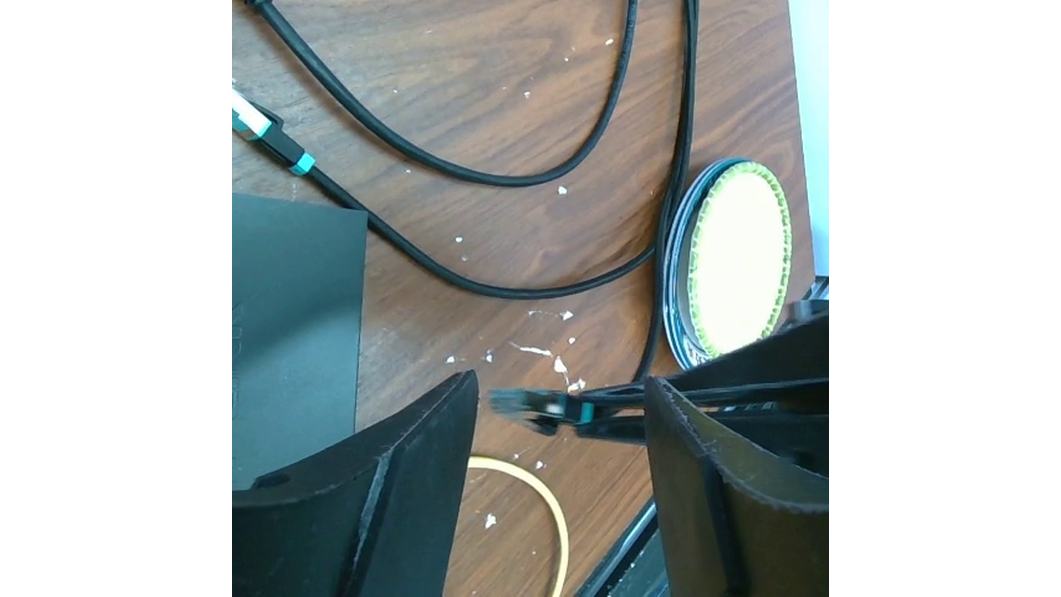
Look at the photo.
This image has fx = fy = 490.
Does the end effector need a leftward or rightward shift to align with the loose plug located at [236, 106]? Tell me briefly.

Left.

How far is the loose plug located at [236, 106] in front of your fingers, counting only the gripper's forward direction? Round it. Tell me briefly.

4 inches more.

